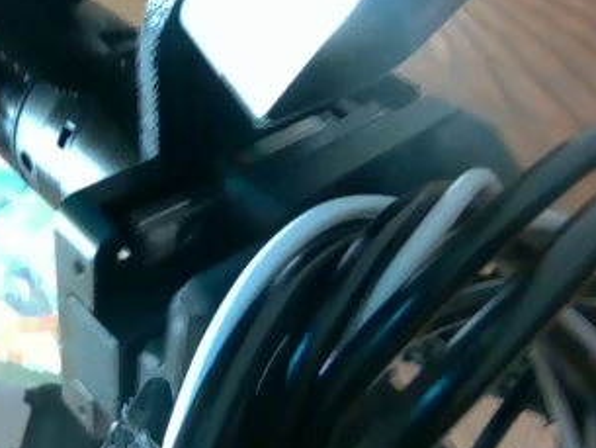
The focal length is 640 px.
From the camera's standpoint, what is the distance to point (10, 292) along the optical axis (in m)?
1.104

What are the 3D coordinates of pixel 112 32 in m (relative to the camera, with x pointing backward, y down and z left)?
(-0.155, -0.049, 0.047)

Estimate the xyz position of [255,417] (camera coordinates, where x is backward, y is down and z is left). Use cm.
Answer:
(-8.3, 2.5, 0.6)

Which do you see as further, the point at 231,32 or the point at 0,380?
the point at 0,380

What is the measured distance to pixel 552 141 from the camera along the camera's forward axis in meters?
0.341

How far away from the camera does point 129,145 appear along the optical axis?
0.459ft

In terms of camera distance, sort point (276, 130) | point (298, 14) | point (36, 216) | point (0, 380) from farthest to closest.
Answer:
point (36, 216) → point (0, 380) → point (276, 130) → point (298, 14)

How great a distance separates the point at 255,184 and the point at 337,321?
0.037 metres

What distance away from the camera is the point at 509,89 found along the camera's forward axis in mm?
385

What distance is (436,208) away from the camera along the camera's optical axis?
96mm

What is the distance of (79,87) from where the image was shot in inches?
5.83

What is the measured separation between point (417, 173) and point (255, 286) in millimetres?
57

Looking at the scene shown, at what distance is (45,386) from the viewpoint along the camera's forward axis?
50.2 cm

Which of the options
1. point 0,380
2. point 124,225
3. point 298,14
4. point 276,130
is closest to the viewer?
point 298,14

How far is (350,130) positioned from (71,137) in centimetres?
6.6

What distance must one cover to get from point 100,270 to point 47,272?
42.74 inches

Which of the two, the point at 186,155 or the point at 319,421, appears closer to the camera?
the point at 319,421

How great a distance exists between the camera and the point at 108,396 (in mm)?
118

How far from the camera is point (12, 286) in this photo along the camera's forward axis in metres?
1.098

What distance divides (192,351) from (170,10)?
5.4cm

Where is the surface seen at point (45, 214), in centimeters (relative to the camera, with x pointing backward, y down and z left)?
(-104.7, -1.6, 43.4)

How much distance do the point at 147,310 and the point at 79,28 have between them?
0.248 feet

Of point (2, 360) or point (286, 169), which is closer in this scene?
point (286, 169)
